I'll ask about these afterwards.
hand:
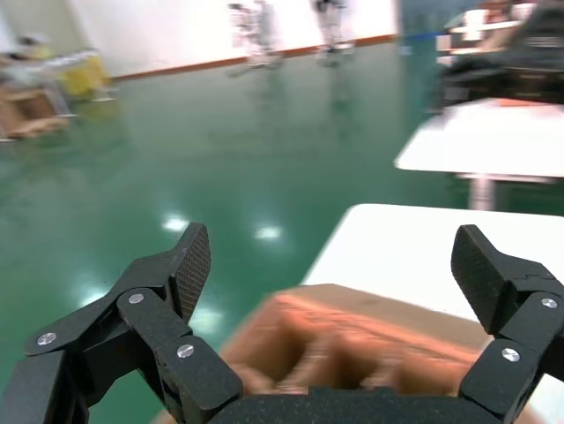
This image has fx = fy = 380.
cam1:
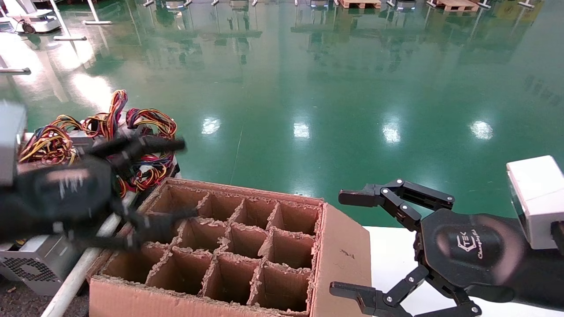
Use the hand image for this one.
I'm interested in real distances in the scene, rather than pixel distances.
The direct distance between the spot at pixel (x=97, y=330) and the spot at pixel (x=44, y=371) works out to 0.7 inches.
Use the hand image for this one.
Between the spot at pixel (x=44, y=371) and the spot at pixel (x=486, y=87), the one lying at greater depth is the spot at pixel (x=486, y=87).
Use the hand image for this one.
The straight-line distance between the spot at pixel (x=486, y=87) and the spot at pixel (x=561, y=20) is 3.3 inches.
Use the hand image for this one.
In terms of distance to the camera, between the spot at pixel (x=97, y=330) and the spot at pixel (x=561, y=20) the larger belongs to the spot at pixel (x=561, y=20).
